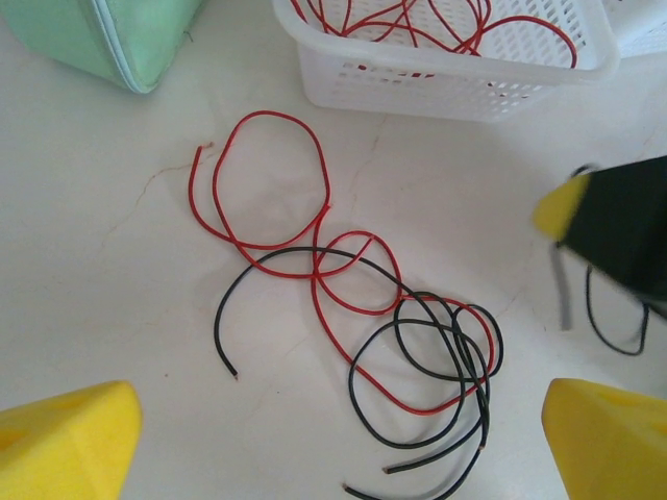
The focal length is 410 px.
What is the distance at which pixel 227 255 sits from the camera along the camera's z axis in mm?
299

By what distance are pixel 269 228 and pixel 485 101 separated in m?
0.210

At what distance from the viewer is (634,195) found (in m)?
0.170

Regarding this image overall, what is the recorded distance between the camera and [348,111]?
36.9cm

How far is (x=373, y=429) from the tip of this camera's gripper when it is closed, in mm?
204

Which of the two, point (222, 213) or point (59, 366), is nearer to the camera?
point (59, 366)

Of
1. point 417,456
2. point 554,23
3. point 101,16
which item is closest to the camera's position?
point 101,16

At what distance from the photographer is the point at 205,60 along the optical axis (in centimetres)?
35.4

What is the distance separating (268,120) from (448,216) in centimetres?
17.4

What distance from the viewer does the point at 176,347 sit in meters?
0.270

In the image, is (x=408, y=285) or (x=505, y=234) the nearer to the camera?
(x=408, y=285)

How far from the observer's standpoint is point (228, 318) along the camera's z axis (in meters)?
0.284

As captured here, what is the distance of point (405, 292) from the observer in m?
0.319

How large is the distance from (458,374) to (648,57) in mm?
476

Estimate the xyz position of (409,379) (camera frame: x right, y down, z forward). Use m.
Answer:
(0.054, 0.094, 0.295)

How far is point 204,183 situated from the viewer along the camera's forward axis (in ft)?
1.034

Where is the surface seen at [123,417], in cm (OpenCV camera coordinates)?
(-4.6, 3.7, 8.8)

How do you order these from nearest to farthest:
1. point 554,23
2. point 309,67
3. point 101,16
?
point 101,16 < point 309,67 < point 554,23

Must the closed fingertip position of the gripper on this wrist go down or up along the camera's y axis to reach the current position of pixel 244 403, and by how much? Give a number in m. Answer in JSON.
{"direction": "down", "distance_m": 0.066}

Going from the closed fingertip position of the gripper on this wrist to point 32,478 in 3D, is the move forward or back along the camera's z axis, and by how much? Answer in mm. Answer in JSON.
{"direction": "back", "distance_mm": 30}

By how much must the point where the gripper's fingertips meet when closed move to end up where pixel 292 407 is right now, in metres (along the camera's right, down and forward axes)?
(-0.029, 0.071, 0.179)

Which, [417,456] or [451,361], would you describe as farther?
[451,361]

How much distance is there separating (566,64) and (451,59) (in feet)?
0.458

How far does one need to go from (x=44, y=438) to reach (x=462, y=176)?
358 millimetres

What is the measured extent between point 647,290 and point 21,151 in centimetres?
38.5

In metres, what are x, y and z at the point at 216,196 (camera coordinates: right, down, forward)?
(-0.089, -0.040, 0.311)

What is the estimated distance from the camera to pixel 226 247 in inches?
11.86
